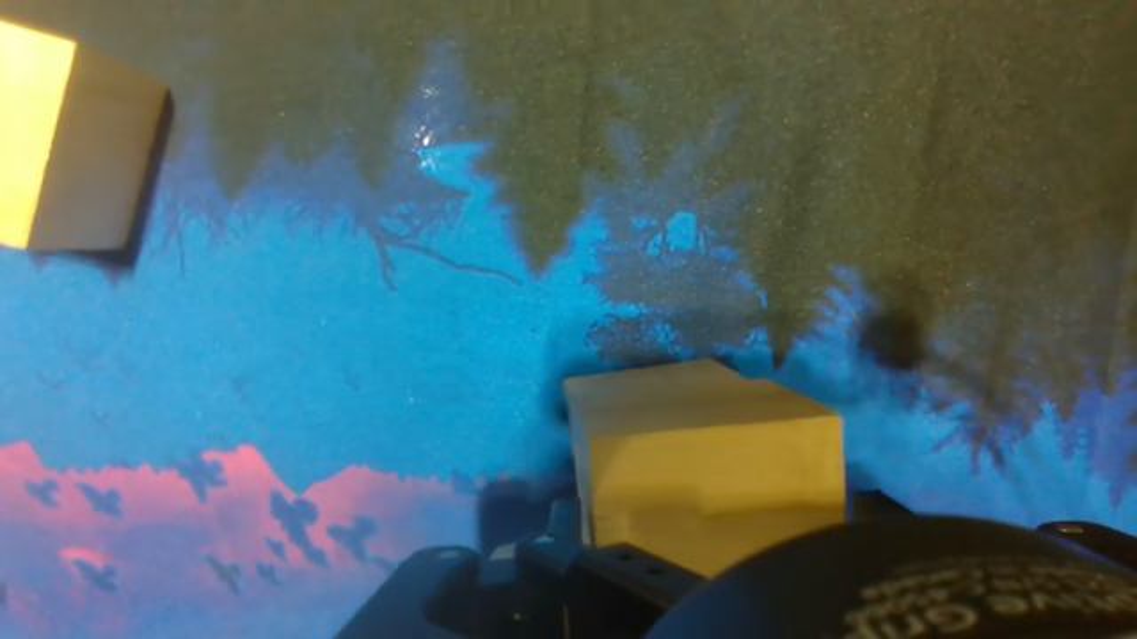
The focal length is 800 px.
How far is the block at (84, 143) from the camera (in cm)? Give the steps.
Physical span ≈ 6.2 cm
Edges: (84, 47), (84, 249)
Apparent span = 249 - 47 = 202 px
Depth = focal length · physical span / apparent span = 800 · 6.2 / 202 = 24.6 cm
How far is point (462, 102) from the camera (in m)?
0.29
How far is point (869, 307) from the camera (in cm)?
31.0
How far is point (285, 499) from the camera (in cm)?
29.3
